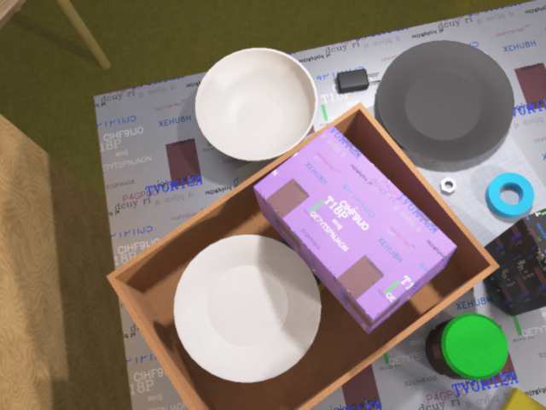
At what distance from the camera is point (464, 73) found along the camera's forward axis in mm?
861

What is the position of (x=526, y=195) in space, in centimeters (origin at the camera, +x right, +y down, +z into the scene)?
(34.5, -1.3, 79.1)

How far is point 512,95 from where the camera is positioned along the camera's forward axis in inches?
32.61

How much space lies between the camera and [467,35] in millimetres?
887

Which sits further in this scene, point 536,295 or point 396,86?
point 396,86

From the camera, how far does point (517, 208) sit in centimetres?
78.7

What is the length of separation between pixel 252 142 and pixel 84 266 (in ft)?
1.634

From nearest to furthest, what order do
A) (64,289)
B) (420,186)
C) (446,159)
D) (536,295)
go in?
(536,295) < (420,186) < (446,159) < (64,289)

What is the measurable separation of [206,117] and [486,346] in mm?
477

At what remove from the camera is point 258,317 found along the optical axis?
704 mm

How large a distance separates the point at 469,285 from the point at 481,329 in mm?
51

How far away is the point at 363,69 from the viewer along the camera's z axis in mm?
865

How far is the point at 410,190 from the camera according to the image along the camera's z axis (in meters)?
0.752

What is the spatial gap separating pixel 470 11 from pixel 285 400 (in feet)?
4.677

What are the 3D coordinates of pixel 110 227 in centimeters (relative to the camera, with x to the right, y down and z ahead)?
(-23.5, 3.3, 84.1)

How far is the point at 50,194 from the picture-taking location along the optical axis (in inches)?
41.49

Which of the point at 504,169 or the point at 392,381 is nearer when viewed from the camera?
the point at 392,381

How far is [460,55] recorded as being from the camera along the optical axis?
0.860 meters

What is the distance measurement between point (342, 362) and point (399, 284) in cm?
20.1

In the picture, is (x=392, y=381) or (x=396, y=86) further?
(x=396, y=86)

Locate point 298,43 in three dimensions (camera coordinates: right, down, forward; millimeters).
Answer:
(76, -487, 1764)

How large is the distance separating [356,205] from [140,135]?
1.271 feet

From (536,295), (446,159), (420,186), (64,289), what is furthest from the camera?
(64,289)
